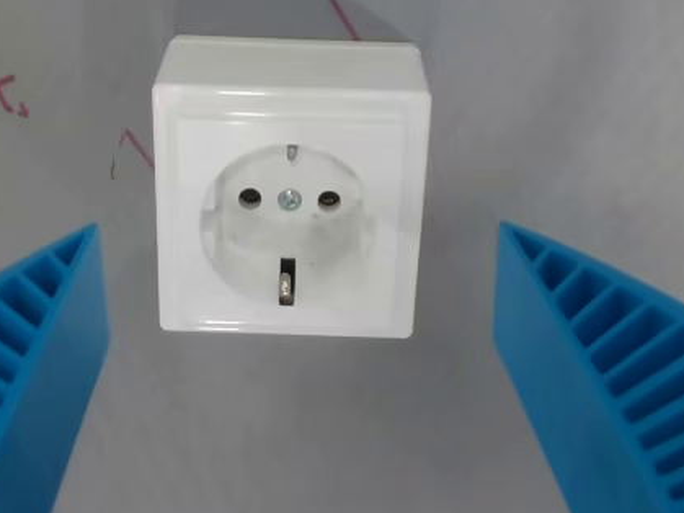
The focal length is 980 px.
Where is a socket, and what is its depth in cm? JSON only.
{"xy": [293, 142], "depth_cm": 21.0}
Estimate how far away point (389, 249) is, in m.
0.222
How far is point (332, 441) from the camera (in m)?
0.305
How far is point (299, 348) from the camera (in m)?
0.291
